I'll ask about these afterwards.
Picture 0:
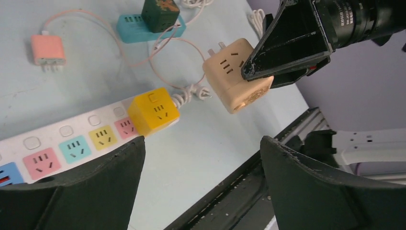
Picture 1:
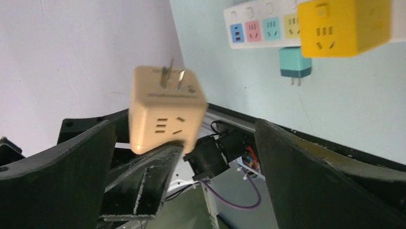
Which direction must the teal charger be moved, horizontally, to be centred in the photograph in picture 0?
right
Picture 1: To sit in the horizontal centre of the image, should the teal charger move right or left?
left
